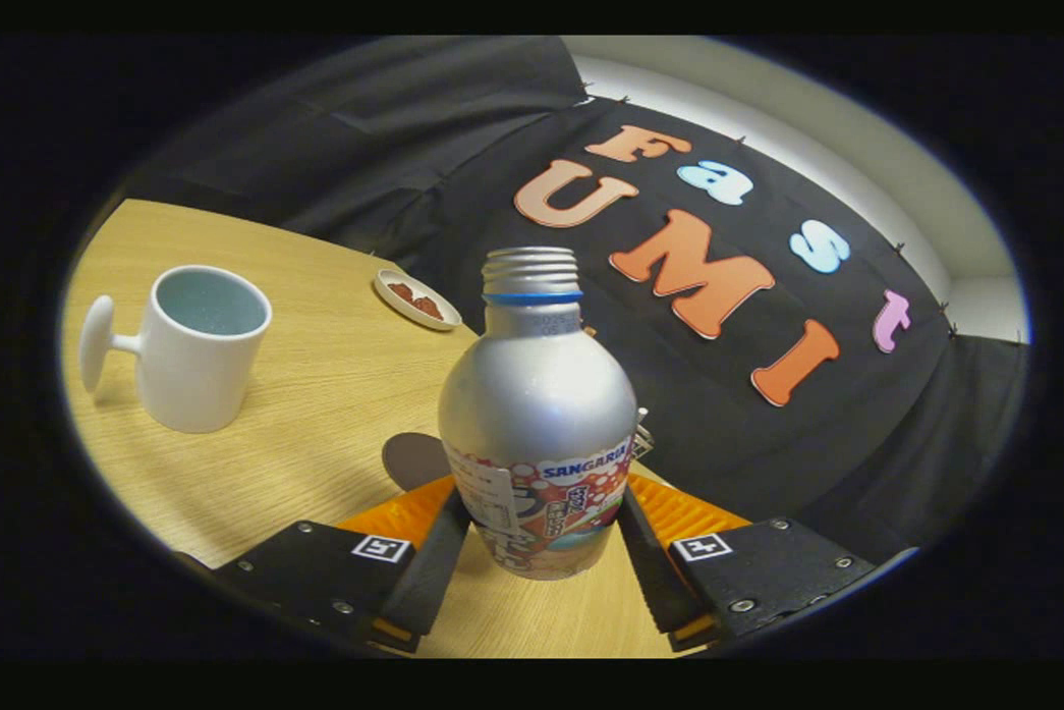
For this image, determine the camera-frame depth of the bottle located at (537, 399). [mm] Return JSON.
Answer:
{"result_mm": 88}
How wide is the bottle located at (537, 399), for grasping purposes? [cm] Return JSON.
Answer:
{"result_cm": 6.1}
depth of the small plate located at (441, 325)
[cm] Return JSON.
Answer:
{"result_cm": 58.2}
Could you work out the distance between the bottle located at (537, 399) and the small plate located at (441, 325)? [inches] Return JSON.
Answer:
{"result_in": 20.8}
